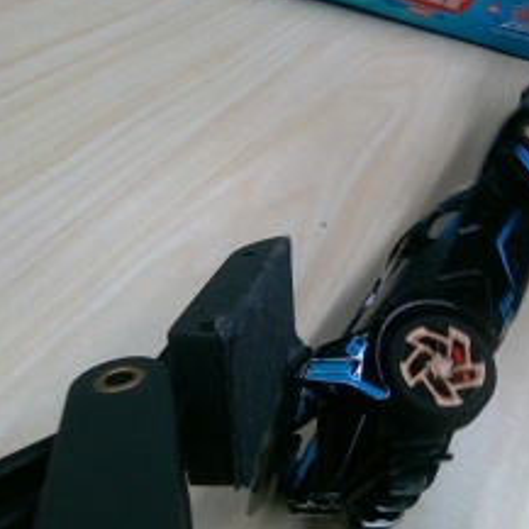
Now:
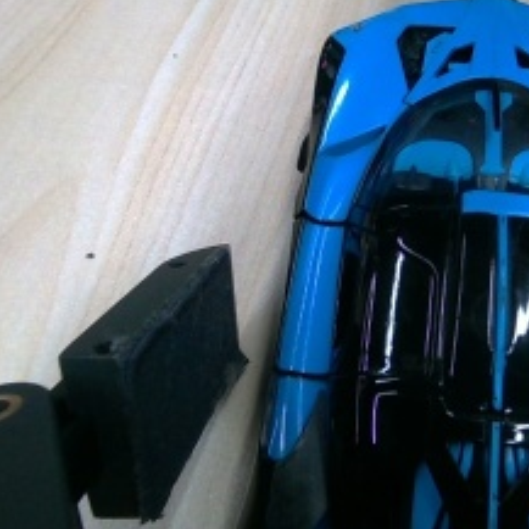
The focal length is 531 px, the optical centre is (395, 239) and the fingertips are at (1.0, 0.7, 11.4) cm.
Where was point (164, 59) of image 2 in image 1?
[364, 147]
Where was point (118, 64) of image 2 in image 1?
[340, 142]
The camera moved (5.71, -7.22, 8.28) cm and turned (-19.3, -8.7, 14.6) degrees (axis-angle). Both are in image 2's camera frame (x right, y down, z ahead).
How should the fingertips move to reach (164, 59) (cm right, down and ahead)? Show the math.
In image 1: (364, 147)
Lens distortion: small
Without the rotation = (364, 147) rotated by (19.3, 8.7, -14.6) degrees = (396, -53)
Parallax in x = 396 - 164 = 232 px
Pixels from centre = 396 - 395 = 1 px
Depth = (focal length × move right - pixels from centre × move ahead) / parallax = (531 × 5.71 - 1 × 8.28) / 232 = (3032.01 - 8.28) / 232 = 3023.73 / 232 = 13.0 cm
Right of the camera = (x - centre x) × depth / focal length = (164 - 395) × 13.0 / 531 = -5.7 cm
Down from the camera = (y - centre y) × depth / focal length = (59 - 239) × 13.0 / 531 = -4.4 cm
From the fingertips = (right, down, depth) - fingertips = (-5.7, -4.4, 13.0) - (1.0, 0.7, 11.4) = (-6.7, -5.1, 1.6) cm
Would the fingertips close on that exact spot? no
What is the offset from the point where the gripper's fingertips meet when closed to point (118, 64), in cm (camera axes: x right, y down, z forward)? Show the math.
In image 1: (340, 142)
Lens distortion: small
Without the rotation = (340, 142) rotated by (19.3, 8.7, -14.6) degrees = (369, -50)
Parallax in x = 369 - 118 = 251 px
Pixels from centre = 369 - 395 = -26 px
Depth = (focal length × move right - pixels from centre × move ahead) / parallax = (531 × 5.71 - (-26) × 8.28) / 251 = (3032.01 - (-215.28)) / 251 = 3247.29 / 251 = 12.9 cm
Right of the camera = (x - centre x) × depth / focal length = (118 - 395) × 12.9 / 531 = -6.7 cm
Down from the camera = (y - centre y) × depth / focal length = (64 - 239) × 12.9 / 531 = -4.3 cm
From the fingertips = (right, down, depth) - fingertips = (-6.7, -4.3, 12.9) - (1.0, 0.7, 11.4) = (-7.7, -5.0, 1.5) cm
Would the fingertips close on that exact spot? no
